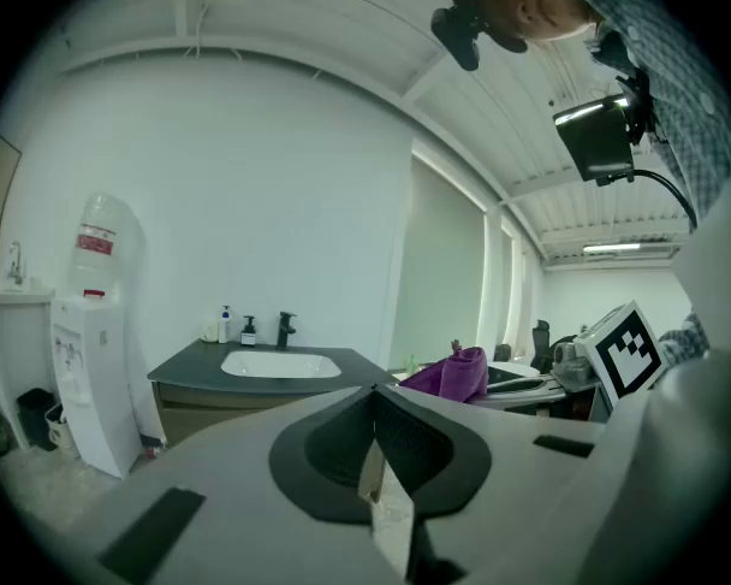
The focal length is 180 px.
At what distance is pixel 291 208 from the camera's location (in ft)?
3.068

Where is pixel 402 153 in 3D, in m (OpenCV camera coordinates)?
(0.313, -1.196, 1.328)

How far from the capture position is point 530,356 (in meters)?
3.298

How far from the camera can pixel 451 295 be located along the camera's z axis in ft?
6.214

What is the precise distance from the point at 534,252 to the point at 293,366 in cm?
540.3

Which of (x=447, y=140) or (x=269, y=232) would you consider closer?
(x=269, y=232)

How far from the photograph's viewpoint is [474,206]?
2.260 metres

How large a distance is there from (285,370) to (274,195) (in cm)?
91.6

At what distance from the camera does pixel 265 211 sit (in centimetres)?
86.7

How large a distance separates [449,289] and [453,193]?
4.044 ft

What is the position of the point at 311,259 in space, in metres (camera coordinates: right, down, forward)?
(-0.303, -0.188, 0.999)

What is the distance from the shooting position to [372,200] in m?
1.184

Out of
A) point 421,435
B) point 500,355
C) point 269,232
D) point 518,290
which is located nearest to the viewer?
point 421,435

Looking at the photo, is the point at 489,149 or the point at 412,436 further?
the point at 489,149

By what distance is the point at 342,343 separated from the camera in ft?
3.578

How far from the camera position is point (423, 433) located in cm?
6.4

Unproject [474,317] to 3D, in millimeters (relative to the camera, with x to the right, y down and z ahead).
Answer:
(1440, 325, 2187)

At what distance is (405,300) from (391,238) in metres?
0.548

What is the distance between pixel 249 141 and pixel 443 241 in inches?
73.40

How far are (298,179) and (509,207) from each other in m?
3.384

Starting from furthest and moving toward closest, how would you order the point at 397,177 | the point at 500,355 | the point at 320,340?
the point at 500,355 > the point at 397,177 > the point at 320,340

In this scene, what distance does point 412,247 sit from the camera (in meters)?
1.583

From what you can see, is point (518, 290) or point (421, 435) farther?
point (518, 290)
